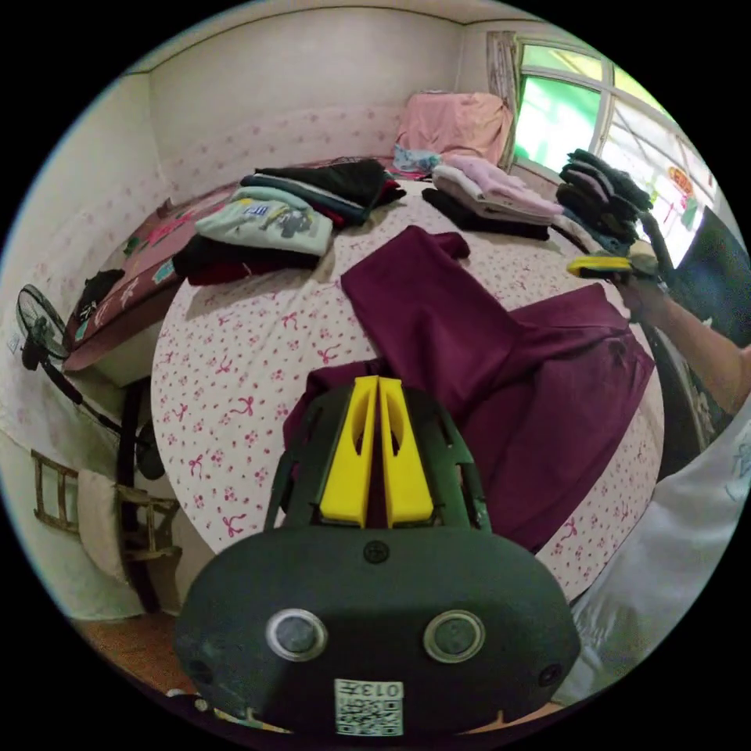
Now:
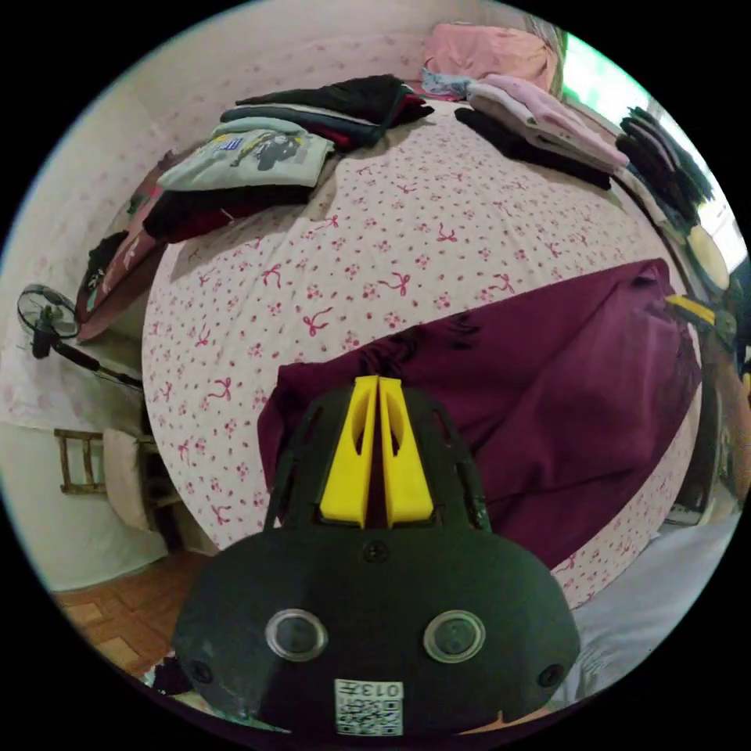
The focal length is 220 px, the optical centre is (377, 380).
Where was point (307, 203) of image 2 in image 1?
[314, 269]
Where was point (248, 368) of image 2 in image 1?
[270, 389]
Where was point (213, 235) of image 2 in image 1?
[230, 285]
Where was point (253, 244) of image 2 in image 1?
[270, 296]
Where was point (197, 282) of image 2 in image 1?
[216, 322]
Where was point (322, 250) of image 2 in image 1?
[329, 305]
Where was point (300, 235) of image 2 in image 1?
[310, 293]
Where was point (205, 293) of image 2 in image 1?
[225, 331]
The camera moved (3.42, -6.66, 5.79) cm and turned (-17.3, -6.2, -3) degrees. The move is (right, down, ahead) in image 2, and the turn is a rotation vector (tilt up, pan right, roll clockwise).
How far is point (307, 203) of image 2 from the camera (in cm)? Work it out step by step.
In image 1: (314, 269)
Lens distortion: too large to triangulate
Estimated depth ≈ 26.1 cm
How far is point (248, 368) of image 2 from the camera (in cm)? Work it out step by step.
In image 1: (270, 389)
Lens distortion: too large to triangulate
Estimated depth ≈ 22.4 cm
